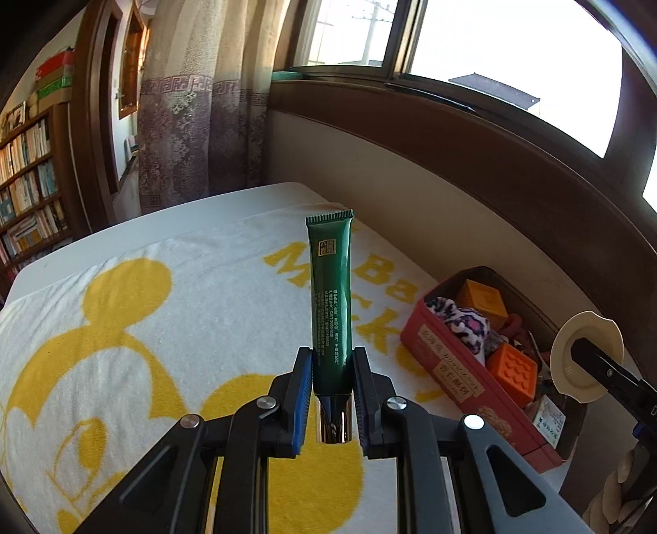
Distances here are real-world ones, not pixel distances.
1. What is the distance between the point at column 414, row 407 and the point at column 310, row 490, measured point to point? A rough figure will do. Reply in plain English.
The point at column 414, row 407 and the point at column 310, row 490 are 14 centimeters apart.
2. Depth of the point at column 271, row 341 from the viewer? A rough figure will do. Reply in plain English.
Seen from the camera, the point at column 271, row 341 lies at a depth of 25 centimeters.
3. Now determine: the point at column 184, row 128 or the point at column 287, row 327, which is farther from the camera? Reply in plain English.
Measured from the camera, the farther of the point at column 184, row 128 and the point at column 287, row 327 is the point at column 184, row 128.
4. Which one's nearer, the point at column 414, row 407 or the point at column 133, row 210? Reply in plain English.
The point at column 414, row 407 and the point at column 133, row 210 differ in depth, and the closer of them is the point at column 414, row 407.
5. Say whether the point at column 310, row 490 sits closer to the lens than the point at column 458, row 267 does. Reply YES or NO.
YES
